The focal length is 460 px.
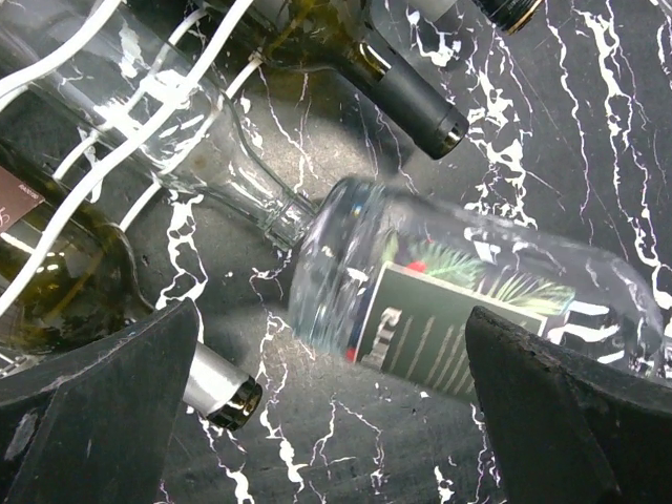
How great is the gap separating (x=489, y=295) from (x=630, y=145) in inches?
9.52

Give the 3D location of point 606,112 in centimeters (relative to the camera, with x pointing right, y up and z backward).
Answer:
(19.8, 10.2, -33.1)

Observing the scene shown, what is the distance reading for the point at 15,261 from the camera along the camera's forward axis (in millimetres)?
181

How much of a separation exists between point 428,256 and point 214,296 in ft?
0.462

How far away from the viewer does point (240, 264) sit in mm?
273

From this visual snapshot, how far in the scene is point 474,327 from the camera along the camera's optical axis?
0.141 m

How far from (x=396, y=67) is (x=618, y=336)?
17.1 cm

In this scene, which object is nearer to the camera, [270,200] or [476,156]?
[270,200]

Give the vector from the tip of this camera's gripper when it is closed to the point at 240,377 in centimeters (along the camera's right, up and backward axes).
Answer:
(-4.5, -4.3, -7.6)

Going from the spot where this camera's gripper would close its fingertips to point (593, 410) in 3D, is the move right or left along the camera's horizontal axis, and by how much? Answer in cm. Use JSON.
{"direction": "right", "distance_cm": 4.6}

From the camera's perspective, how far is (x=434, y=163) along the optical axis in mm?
300

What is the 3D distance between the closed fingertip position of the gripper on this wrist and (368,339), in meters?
0.048

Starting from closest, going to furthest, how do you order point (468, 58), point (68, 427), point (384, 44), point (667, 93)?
1. point (68, 427)
2. point (384, 44)
3. point (468, 58)
4. point (667, 93)

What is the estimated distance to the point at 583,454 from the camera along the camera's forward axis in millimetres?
78

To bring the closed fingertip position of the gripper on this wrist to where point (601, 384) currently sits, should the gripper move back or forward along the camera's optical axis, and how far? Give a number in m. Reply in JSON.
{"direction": "back", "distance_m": 0.070}

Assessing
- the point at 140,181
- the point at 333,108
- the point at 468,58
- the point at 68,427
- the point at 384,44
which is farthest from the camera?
the point at 468,58

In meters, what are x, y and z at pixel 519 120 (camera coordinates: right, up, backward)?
(0.127, 0.091, -0.314)

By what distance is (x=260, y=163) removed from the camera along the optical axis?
0.230m

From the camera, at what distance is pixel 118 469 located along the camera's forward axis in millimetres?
96

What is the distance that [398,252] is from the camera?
18.6 cm

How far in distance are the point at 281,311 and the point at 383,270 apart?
113 millimetres

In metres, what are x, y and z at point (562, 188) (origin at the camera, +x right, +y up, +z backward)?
(0.162, 0.046, -0.325)

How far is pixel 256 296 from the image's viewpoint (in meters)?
0.276

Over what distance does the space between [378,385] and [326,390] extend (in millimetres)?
35

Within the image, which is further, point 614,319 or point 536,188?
point 536,188

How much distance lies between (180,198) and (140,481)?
185mm

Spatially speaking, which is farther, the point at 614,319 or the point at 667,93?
the point at 667,93
